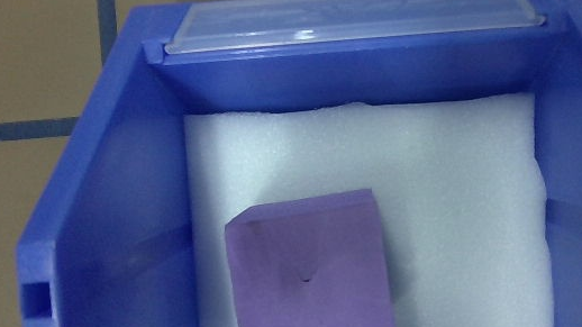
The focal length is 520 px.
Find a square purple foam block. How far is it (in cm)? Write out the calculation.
Location: (306, 257)
Endpoints: (234, 293), (386, 273)
Size in pixels = √((386 − 234)² + (293 − 273)²) = 153 px
True size ≈ 5.8 cm
Depth = focal length × true size ÷ size in pixels = 520 × 5.8 ÷ 153 = 19.7 cm
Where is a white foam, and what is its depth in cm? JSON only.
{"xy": [451, 170], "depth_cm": 25.1}
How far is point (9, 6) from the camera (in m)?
0.287
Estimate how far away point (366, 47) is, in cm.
21.7
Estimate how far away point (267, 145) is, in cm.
25.3
